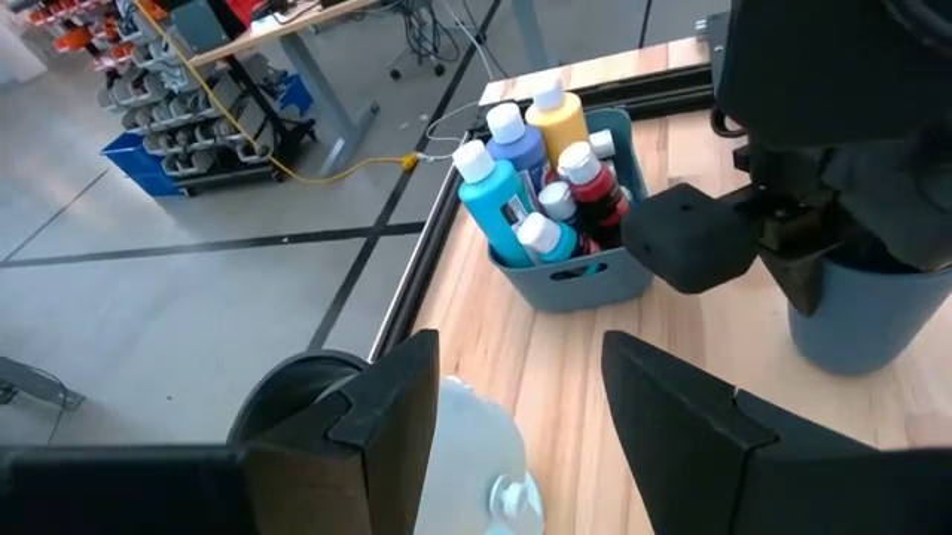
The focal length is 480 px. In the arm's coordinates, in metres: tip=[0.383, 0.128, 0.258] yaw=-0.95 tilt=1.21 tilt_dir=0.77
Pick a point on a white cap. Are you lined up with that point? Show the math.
White cap: pixel (503, 118)
Spot straight below the gripper: below the image
Error right in the image ≈ -0.021 m
Error up in the image ≈ 0.304 m
Image right, in the arm's axes = (cos(yaw), sin(yaw)) = (cos(-0.95), sin(-0.95)) = (0.582, -0.813)
Image up, in the arm's axes = (-sin(yaw), cos(yaw)) = (0.813, 0.582)
Move = error right · image right + error up · image up = -0.021 · (0.582, -0.813) + 0.304 · (0.813, 0.582) = (0.235, 0.194) m
Target = tip + move = (0.383, 0.128) + (0.235, 0.194) = (0.618, 0.322) m
Length of the move = √(0.235² + 0.194²) = 0.305 m
Lined up (within 0.02 m)? 0.305 ≥ 0.02, so no
